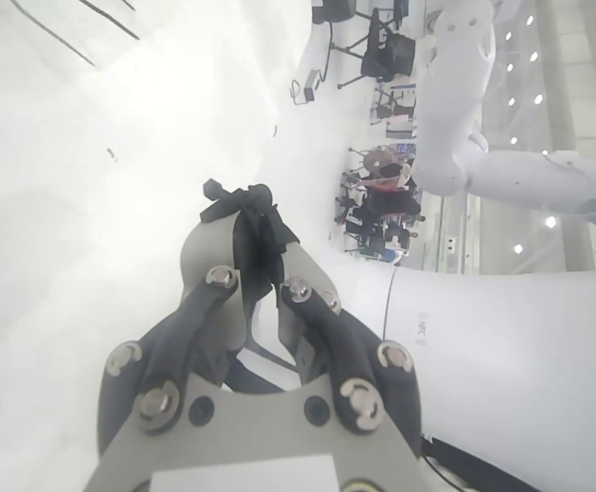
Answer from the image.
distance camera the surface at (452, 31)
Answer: 30 centimeters.
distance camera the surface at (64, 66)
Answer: 15 centimeters.
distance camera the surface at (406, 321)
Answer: 37 centimeters.
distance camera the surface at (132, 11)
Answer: 19 centimeters.
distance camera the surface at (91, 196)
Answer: 19 centimeters.
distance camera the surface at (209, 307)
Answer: 8 centimeters.
